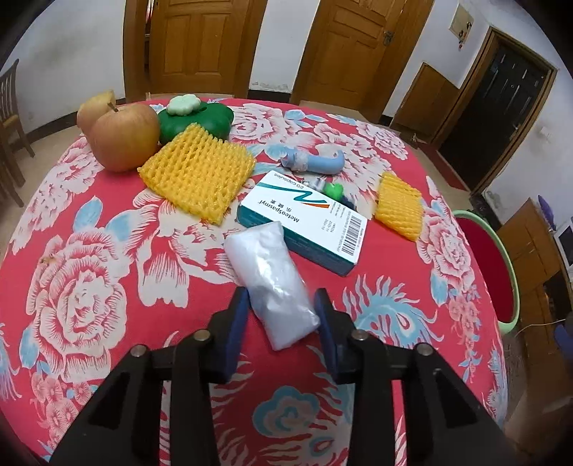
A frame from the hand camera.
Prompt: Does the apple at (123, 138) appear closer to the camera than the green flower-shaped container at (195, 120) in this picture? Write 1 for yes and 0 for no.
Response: 1

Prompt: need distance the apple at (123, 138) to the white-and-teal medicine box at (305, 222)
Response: I get 16.4 cm.

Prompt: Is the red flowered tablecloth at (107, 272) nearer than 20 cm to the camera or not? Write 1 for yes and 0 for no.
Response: 1

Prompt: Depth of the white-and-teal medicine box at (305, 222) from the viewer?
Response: Maybe 14.9 cm.

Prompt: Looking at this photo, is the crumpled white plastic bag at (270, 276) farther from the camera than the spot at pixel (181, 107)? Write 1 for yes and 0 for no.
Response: 0

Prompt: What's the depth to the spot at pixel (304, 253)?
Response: 15.2 cm or so.

